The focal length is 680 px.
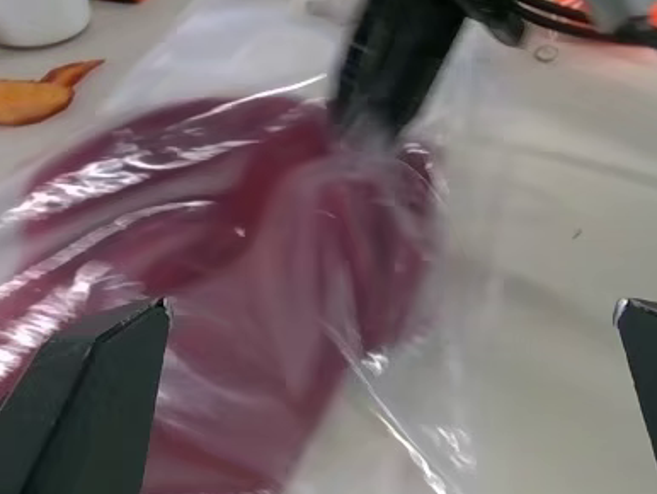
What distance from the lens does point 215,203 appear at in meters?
0.261

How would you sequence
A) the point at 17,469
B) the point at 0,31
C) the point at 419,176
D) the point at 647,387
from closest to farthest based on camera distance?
the point at 17,469, the point at 647,387, the point at 419,176, the point at 0,31

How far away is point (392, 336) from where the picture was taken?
0.932 feet

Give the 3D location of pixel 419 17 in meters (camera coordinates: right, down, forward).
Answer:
(0.033, -0.084, 0.252)

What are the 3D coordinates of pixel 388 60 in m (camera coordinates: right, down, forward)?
(0.023, -0.072, 0.264)

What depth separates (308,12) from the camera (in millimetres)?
511

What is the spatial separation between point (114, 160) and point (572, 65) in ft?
1.086

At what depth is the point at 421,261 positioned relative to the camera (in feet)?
1.028

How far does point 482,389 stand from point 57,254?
17.5 centimetres

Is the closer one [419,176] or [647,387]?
[647,387]

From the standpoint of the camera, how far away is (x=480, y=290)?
1.013ft

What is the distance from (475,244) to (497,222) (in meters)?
0.023

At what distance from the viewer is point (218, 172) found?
0.273 metres

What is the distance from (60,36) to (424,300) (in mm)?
319

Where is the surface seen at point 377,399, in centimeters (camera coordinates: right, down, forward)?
(1.9, 6.0, 26.2)

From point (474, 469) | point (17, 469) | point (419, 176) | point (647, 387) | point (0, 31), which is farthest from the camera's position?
point (0, 31)

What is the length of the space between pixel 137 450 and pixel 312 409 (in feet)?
0.557

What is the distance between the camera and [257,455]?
0.755ft

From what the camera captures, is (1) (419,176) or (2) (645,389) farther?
(1) (419,176)

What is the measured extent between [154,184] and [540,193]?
0.678 feet

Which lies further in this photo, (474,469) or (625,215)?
(625,215)

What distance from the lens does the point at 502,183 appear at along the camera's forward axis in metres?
0.369

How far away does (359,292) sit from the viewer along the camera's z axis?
278mm
